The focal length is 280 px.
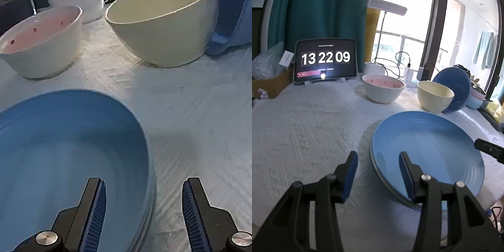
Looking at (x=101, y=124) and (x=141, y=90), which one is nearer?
(x=101, y=124)

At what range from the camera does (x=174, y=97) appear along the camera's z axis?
0.248m

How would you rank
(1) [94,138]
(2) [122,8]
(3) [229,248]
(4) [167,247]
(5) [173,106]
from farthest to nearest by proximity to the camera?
(2) [122,8] > (5) [173,106] > (1) [94,138] > (4) [167,247] > (3) [229,248]

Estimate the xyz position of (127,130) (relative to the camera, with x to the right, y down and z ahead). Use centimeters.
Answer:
(0.1, 0.3, 19.1)

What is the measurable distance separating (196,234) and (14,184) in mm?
168

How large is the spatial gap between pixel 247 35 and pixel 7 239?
254 mm

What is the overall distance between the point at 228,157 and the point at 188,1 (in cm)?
19.4

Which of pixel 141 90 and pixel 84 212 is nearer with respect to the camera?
pixel 84 212

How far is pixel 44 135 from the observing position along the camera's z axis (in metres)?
0.232

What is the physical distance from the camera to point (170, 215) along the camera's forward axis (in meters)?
0.171

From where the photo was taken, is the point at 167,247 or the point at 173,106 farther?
the point at 173,106

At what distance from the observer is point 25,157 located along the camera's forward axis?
22.6 centimetres

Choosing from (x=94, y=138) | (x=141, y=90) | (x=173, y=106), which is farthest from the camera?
(x=141, y=90)

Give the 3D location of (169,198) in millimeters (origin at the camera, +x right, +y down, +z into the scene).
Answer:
(28, 48, 180)

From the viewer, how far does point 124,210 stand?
0.165 m

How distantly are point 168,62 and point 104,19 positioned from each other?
206 mm

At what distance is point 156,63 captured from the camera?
0.278 meters

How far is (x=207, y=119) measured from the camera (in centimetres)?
21.9

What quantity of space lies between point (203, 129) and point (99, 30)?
25.2cm

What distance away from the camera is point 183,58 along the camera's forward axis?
0.869 ft

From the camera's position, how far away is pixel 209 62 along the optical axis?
27.2 centimetres

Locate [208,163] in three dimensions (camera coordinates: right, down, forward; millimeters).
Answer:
(57, 27, 190)

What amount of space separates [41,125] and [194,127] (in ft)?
0.417
